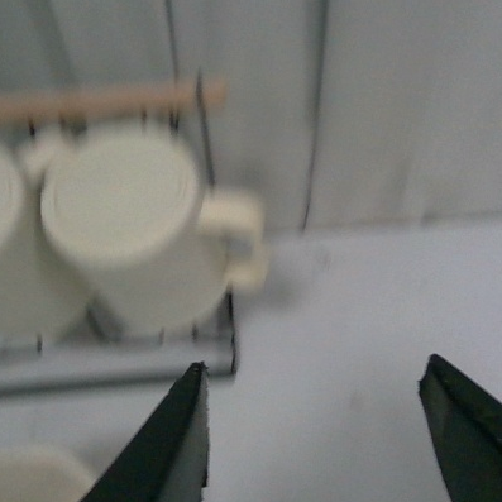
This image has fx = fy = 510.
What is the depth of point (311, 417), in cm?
32.7
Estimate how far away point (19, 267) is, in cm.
22.7
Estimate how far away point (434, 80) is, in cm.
33.0
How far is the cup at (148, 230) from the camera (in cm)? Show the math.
Real span ≈ 7.1 cm
Opposite edges: (87, 281), (203, 185)
Span in pixels = sqrt((203 - 87)^2 + (281 - 185)^2) = 151 px
Distance from the camera = focal length * real span / span in pixels = 510 * 7.1 / 151 = 24.0 cm
